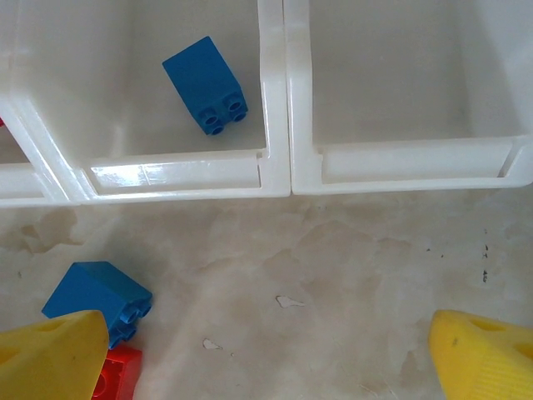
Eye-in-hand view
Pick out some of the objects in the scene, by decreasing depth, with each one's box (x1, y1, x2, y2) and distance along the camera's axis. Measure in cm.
white plastic bin: [284, 0, 533, 194], 20.5 cm
blue toy brick: [162, 37, 248, 135], 18.4 cm
white plastic bin: [0, 0, 290, 204], 18.1 cm
red toy brick: [92, 345, 142, 400], 17.5 cm
blue toy brick: [42, 262, 152, 349], 17.4 cm

